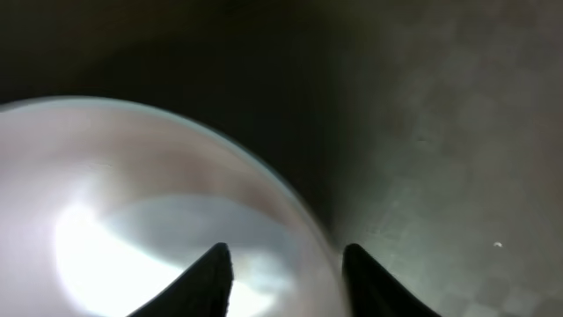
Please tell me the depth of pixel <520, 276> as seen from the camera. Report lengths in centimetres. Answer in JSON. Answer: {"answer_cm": 11.2}
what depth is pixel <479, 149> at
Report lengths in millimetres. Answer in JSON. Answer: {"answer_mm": 104}
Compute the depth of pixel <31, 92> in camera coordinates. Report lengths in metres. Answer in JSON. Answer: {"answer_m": 0.106}
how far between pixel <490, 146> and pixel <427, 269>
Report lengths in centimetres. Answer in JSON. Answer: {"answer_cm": 5.2}
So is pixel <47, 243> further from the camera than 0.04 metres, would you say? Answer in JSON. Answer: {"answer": true}
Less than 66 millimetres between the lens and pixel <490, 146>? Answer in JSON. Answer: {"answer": false}
